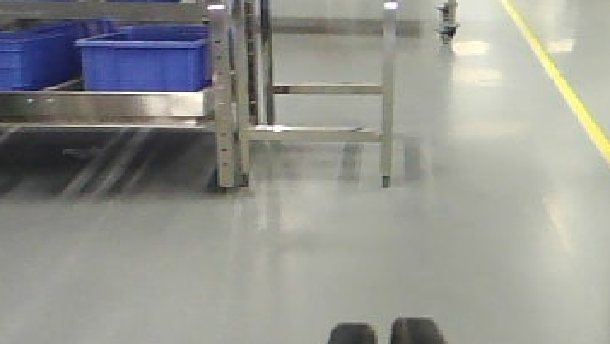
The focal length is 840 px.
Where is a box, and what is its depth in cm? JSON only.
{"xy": [158, 57], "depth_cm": 241.5}
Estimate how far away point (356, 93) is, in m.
3.223
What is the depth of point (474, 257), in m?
2.269
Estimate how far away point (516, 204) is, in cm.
261.3
